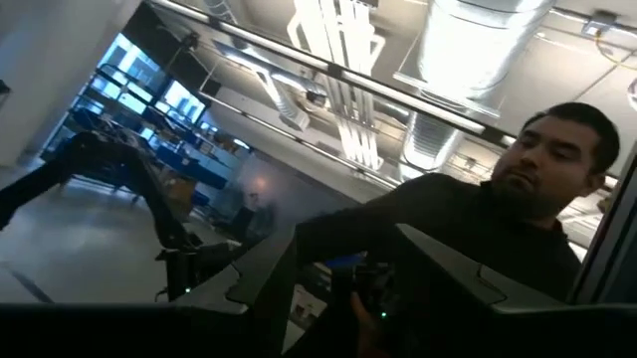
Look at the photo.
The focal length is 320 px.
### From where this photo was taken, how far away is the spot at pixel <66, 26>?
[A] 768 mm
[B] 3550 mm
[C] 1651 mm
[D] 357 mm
[B] 3550 mm

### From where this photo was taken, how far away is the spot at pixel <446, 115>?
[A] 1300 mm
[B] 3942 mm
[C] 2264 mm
[C] 2264 mm

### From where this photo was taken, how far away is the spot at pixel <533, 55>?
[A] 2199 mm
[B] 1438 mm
[A] 2199 mm

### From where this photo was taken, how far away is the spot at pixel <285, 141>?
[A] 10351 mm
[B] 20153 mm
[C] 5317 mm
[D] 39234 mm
[C] 5317 mm

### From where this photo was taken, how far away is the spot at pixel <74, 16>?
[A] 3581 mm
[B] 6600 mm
[A] 3581 mm

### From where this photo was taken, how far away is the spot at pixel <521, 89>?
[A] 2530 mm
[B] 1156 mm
[A] 2530 mm

